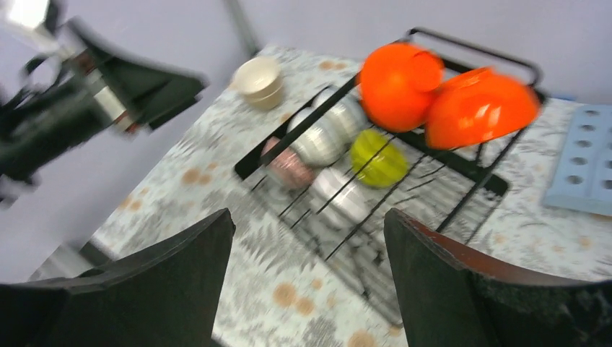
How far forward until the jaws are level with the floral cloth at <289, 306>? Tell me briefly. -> 84 millimeters along the approach axis.
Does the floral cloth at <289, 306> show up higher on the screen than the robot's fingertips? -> No.
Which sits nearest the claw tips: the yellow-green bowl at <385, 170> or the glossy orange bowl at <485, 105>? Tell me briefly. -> closer: the glossy orange bowl
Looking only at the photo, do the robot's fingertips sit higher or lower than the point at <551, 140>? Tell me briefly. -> The robot's fingertips are lower in the photo.
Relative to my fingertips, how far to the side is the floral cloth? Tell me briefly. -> I'd say 31 millimeters to the left.
